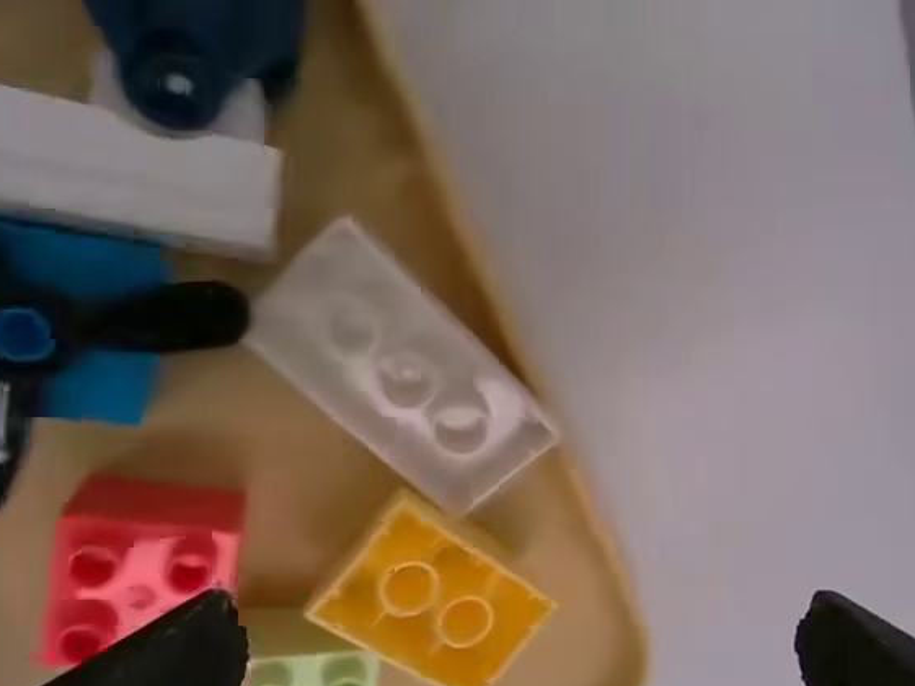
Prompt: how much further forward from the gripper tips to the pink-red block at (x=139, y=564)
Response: 0.025 metres

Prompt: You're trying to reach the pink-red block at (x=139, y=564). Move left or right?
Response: left

